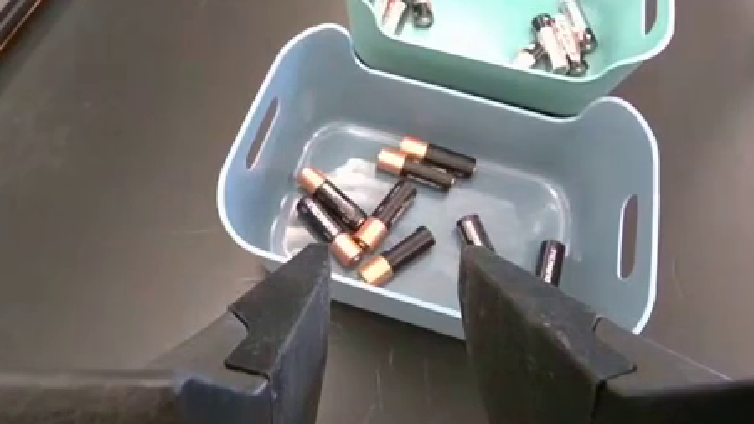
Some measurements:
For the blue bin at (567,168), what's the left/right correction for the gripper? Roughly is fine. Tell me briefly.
Best guess: 12 centimeters right.

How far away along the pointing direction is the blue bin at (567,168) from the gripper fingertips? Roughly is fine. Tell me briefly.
Something like 21 centimeters.

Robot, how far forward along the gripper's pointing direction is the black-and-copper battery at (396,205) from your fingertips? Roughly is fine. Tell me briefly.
20 centimeters from the fingertips.

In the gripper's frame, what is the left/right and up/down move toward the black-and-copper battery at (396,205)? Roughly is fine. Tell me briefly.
Move 2 centimeters right and 7 centimeters down.

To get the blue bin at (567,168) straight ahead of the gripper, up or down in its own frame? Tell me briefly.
Go down.

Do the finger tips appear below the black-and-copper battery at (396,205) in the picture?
Yes.

